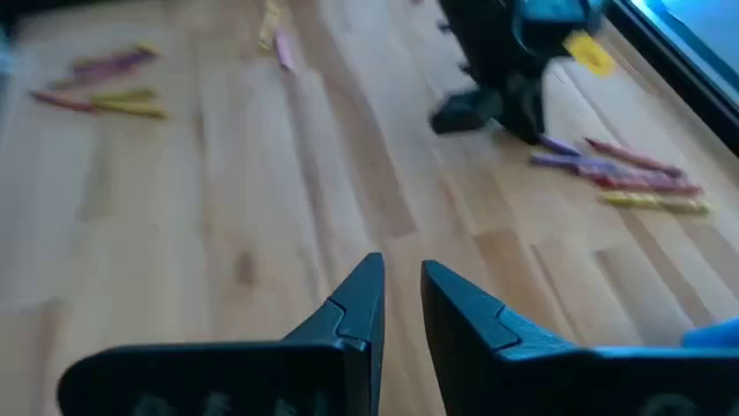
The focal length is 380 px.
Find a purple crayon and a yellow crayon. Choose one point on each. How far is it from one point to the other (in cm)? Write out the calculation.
Purple crayon: pixel (555, 145), depth ≈ 36.7 cm
Yellow crayon: pixel (632, 200), depth ≈ 33.8 cm
Gap across the image ≈ 7.9 cm
Depth gap = 36.7 - 33.8 = 2.9 cm
Straight-line distance = sqrt(gap across the image^2 + depth gap^2) = sqrt(7.9^2 + 2.9^2) = 8.4 cm
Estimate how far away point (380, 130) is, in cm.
38.8
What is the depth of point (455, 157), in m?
0.37
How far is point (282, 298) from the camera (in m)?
0.31
